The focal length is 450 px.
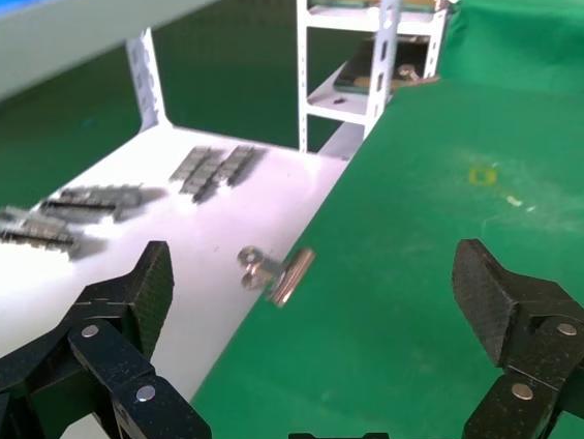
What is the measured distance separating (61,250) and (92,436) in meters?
0.25

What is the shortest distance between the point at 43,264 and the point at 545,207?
1.758 feet

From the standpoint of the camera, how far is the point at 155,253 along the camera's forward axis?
0.14m

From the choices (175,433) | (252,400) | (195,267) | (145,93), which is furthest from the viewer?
(145,93)

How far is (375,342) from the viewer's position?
315 mm

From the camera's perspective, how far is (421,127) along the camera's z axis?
54.1 centimetres

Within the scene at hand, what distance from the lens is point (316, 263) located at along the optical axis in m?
0.38

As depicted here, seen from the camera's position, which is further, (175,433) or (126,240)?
(126,240)

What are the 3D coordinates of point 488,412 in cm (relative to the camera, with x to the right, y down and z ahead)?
(3.6, 3.5, 8.2)

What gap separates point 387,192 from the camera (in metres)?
0.45

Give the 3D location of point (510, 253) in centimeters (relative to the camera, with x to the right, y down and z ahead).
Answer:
(18.7, 2.9, 38.9)

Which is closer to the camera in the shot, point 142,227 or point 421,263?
point 421,263

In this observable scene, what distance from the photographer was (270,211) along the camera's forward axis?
582 mm

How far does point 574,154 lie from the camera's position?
48.8 centimetres

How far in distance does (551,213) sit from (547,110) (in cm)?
19.8

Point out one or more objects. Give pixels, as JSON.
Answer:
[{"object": "clip", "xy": [278, 272]}]

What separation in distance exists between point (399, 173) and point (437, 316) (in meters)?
0.19

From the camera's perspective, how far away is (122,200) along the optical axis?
0.60 m
